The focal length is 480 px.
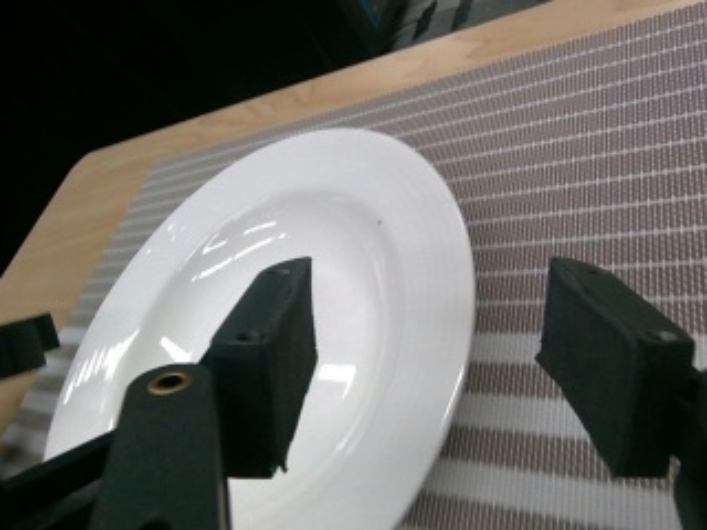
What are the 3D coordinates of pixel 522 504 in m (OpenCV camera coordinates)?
(0.051, 0.072, 0.140)

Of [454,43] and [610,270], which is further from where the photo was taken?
[454,43]

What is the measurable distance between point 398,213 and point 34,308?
0.35 metres

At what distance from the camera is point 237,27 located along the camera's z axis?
3.811ft

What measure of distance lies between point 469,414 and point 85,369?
0.19 m

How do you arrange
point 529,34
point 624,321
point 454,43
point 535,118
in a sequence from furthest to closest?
point 454,43 > point 529,34 > point 535,118 > point 624,321

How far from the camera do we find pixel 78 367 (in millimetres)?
248

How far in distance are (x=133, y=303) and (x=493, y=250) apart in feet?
0.61

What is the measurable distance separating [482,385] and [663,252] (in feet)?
0.25

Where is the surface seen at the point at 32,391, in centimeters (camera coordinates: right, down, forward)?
(-21.4, 8.5, 33.7)

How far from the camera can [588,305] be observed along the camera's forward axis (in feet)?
0.26

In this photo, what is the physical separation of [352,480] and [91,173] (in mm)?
459

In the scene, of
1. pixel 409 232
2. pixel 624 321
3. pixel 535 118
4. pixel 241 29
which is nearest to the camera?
pixel 624 321

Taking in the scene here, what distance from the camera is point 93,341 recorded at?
0.26m

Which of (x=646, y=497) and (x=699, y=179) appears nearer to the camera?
(x=646, y=497)

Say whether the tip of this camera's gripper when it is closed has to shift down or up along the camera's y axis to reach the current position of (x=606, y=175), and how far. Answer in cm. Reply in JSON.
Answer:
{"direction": "up", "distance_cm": 4.1}

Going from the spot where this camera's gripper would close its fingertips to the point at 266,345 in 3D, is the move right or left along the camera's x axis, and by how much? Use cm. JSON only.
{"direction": "left", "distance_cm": 3.0}

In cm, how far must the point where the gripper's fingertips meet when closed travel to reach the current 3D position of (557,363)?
3.3

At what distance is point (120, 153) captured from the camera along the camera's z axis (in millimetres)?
480

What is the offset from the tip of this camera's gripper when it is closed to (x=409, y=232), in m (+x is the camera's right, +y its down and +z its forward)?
(0.004, -0.018, 0.067)

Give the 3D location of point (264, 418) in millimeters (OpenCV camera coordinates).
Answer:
(-13, 23, 74)

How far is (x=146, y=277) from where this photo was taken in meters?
0.26

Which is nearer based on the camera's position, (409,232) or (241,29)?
(409,232)

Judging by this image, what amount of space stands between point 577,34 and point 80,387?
0.29 m

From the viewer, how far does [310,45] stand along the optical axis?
1.21m

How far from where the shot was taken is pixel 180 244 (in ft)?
0.86

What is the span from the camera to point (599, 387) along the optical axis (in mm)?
77
